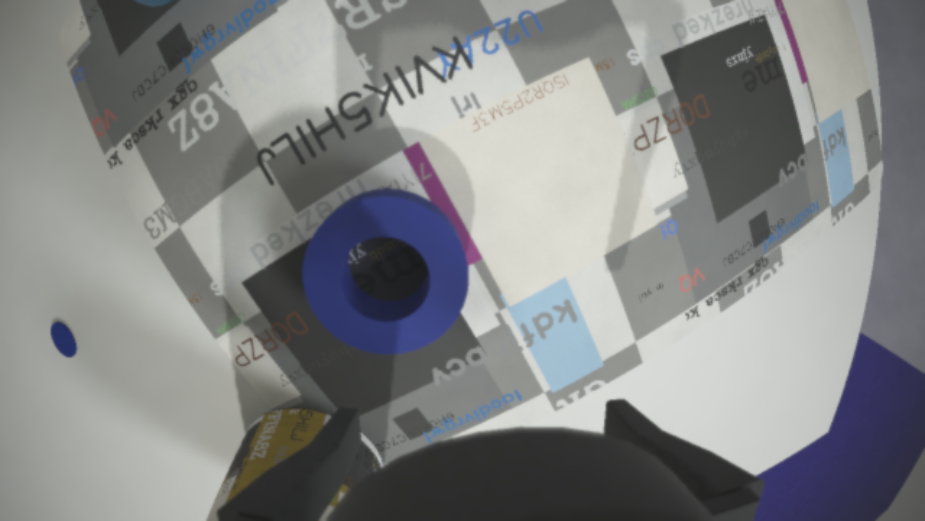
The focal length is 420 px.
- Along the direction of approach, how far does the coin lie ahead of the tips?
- 1.7cm
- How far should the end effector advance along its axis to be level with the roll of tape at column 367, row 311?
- 1.1cm
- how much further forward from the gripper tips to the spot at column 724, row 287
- 3.8cm
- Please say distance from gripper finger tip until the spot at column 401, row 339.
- 4.5cm
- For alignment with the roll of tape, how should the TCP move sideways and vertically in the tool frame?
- 4.3cm to the left; 4.1cm up
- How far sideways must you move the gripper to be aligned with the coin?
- 23.1cm to the left
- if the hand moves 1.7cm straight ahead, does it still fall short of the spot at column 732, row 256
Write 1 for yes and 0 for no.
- 1
